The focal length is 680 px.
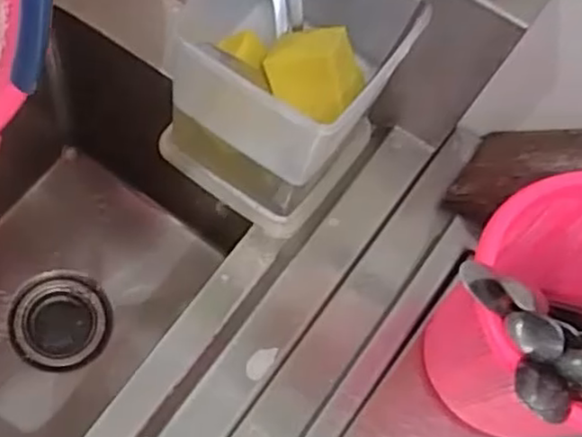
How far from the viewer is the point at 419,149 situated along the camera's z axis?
62.4 cm

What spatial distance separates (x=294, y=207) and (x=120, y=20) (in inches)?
9.50

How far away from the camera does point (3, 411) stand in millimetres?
695

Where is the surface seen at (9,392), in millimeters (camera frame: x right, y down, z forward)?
(-316, 195, 709)

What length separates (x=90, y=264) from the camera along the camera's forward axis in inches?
31.41

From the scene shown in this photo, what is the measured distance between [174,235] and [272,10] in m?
0.337

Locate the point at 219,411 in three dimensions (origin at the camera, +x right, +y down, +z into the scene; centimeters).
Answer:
(-5.3, 14.6, 50.1)

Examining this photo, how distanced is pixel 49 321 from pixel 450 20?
0.522m

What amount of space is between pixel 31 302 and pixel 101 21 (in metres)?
0.336

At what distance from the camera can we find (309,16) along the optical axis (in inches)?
22.50

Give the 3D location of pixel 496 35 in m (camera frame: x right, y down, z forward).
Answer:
(0.132, -0.119, 0.517)

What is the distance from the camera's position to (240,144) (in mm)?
520

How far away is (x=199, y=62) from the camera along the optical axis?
1.546 ft

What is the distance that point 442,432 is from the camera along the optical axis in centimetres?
51.8

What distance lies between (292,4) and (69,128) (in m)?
0.404

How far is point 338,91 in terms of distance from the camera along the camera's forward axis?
1.702ft

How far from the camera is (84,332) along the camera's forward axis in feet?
2.503

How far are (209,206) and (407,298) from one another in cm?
36.3
